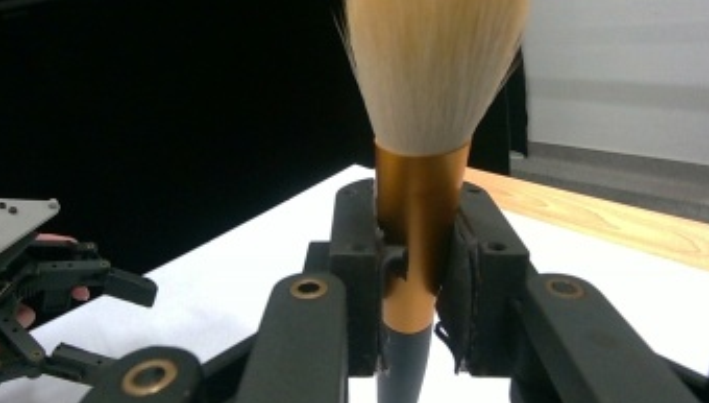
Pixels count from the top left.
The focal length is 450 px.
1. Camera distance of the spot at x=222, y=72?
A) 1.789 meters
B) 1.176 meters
B
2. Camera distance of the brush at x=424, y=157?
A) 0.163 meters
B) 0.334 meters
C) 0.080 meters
C
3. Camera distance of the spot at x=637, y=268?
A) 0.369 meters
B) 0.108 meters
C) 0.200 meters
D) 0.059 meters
A
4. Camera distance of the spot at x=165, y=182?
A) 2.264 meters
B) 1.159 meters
B
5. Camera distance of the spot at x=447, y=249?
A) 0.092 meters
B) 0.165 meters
A
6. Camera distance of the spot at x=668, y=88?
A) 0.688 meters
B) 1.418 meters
B
